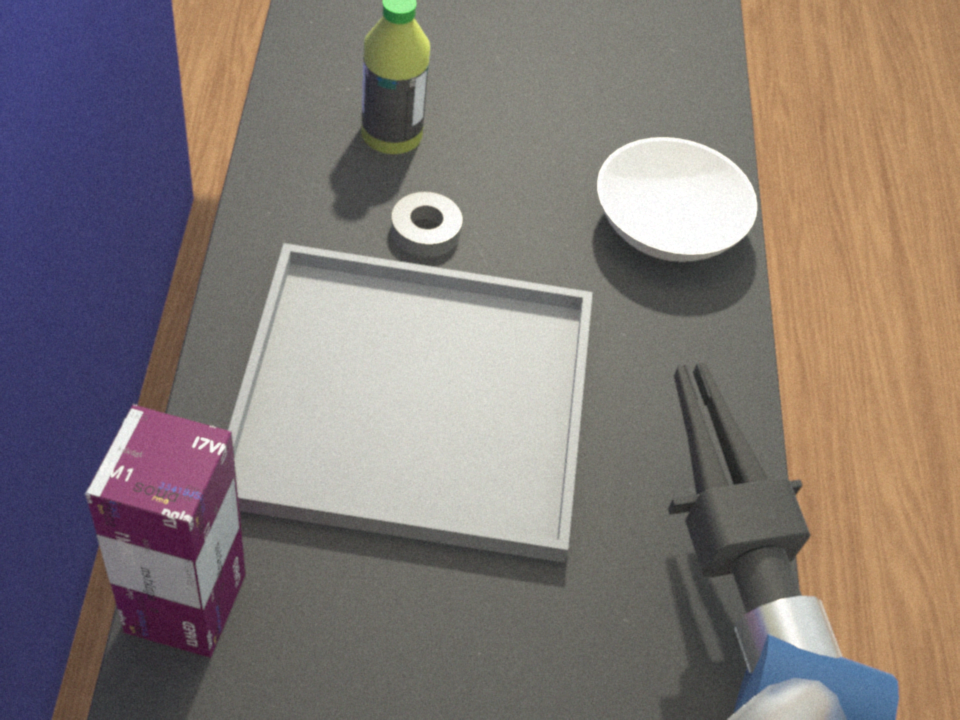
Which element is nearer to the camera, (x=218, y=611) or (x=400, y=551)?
(x=218, y=611)

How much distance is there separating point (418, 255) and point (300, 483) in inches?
10.64

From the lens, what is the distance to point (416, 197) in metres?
1.230

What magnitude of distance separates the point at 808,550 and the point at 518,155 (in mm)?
939

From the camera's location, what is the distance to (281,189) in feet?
4.086

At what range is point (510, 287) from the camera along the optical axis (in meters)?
1.174

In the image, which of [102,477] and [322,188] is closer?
[102,477]

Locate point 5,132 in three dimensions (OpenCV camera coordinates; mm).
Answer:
(-468, -224, 1280)

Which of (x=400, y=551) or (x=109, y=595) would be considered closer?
(x=400, y=551)

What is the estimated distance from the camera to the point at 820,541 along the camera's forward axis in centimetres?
197.2

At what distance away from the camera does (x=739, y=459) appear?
967 mm

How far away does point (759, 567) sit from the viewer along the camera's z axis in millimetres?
912

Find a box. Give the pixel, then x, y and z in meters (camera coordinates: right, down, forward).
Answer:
(170, 528), at (-0.193, 0.105, 0.808)

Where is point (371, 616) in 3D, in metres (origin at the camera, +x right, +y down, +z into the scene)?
(-0.082, 0.195, 0.985)

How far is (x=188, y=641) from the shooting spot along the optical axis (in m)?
0.939

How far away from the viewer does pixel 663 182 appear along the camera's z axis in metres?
1.286

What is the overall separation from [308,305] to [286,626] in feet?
1.016

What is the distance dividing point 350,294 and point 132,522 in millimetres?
403
